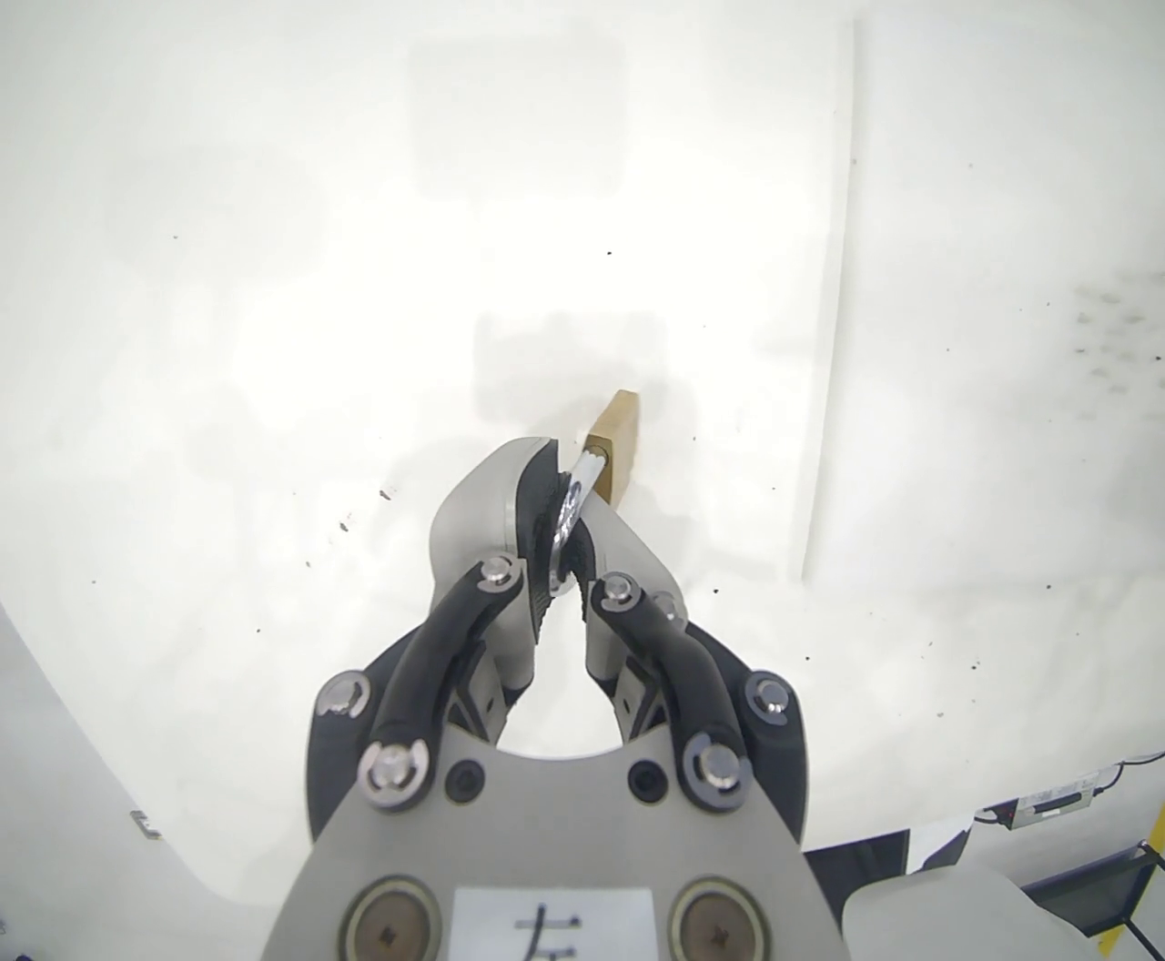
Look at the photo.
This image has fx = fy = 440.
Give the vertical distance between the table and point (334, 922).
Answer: ~0.134 metres.
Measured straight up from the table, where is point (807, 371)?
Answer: ~0.000 metres.
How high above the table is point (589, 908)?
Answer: ~0.131 metres.
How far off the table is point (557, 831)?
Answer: ~0.124 metres.
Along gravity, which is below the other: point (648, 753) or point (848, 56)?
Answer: Point (848, 56).
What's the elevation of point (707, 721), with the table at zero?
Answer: ~0.110 metres.
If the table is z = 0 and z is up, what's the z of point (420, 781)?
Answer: ~0.121 metres.
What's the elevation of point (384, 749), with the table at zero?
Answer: ~0.117 metres.
